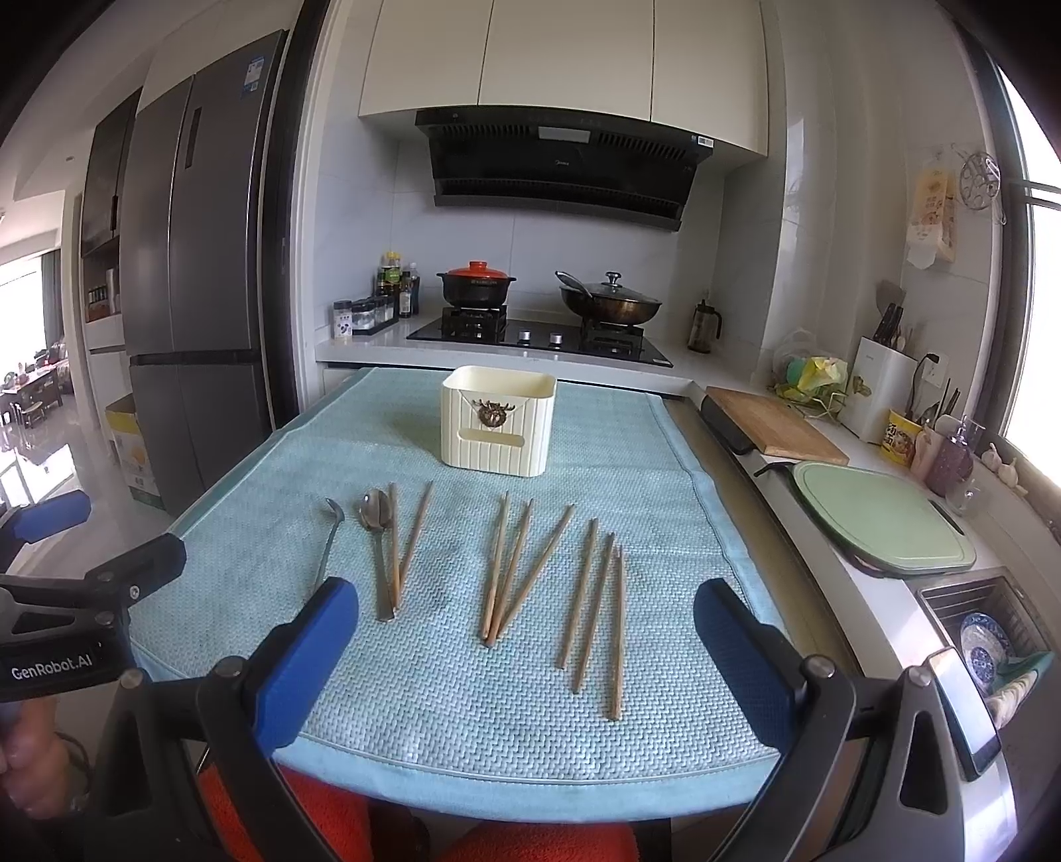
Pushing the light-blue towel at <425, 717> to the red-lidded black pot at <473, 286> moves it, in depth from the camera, farther
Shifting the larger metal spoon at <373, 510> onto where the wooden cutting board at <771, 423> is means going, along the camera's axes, 67.6 cm right, 13.4 cm up and 22.4 cm forward.
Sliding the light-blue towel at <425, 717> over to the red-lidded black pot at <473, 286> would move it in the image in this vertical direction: up.
